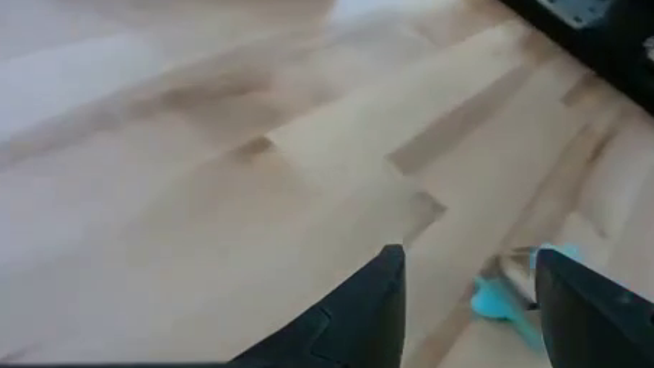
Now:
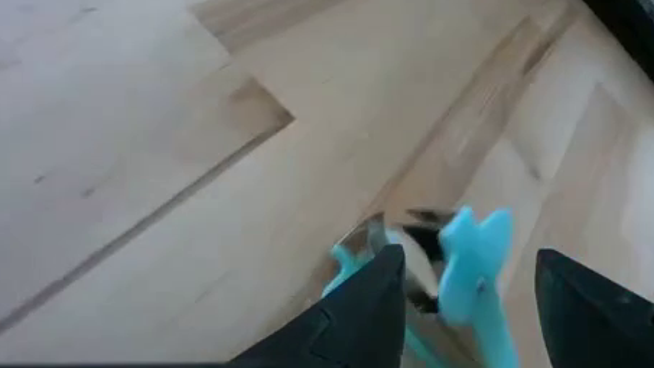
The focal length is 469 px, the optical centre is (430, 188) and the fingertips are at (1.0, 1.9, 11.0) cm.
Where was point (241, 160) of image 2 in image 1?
[420, 234]
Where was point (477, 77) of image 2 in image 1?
[553, 170]
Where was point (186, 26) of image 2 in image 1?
[384, 166]
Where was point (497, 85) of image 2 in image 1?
[568, 174]
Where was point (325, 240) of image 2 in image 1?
[471, 275]
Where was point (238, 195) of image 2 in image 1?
[421, 253]
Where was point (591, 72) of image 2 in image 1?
[646, 157]
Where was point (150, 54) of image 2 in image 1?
[369, 183]
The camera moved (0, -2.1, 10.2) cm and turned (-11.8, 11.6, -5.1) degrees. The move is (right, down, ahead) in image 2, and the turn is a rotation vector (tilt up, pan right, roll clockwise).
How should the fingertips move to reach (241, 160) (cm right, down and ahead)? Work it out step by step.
In image 1: (420, 234)
Lens distortion: small
Without the rotation = (420, 234) rotated by (11.8, -11.6, 5.1) degrees = (323, 131)
Disparity in x = 323 − 241 = 82 px
Pixels from centre = 323 − 430 = -107 px
Depth = (focal length × move right − pixels from centre × move ahead) / disparity = (469 × 0 − (-107) × 10.2) / 82 = (0 − (-1091.4)) / 82 = 1091.4 / 82 = 13.3 cm
Right of the camera = (x − centre x) × depth / focal length = (241 − 430) × 13.3 / 469 = -5.4 cm
Down from the camera = (y − centre y) × depth / focal length = (160 − 188) × 13.3 / 469 = -0.8 cm
From the fingertips = (right, down, depth) − fingertips = (-5.4, -0.8, 13.3) − (1.0, 1.9, 11.0) = (-6.4, -2.7, 2.3) cm
Would closing now pinch that exact spot? no
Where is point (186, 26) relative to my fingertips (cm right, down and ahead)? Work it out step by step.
In image 1: (384, 166)
Lens distortion: small
Without the rotation = (384, 166) rotated by (11.8, -11.6, 5.1) degrees = (288, 55)
Disparity in x = 288 − 186 = 102 px
Pixels from centre = 288 − 430 = -142 px
Depth = (focal length × move right − pixels from centre × move ahead) / disparity = (469 × 0 − (-142) × 10.2) / 102 = (0 − (-1448.4)) / 102 = 1448.4 / 102 = 14.2 cm
Right of the camera = (x − centre x) × depth / focal length = (186 − 430) × 14.2 / 469 = -7.4 cm
Down from the camera = (y − centre y) × depth / focal length = (26 − 188) × 14.2 / 469 = -4.9 cm
From the fingertips = (right, down, depth) − fingertips = (-7.4, -4.9, 14.2) − (1.0, 1.9, 11.0) = (-8.4, -6.8, 3.2) cm
Would closing now pinch that exact spot? no
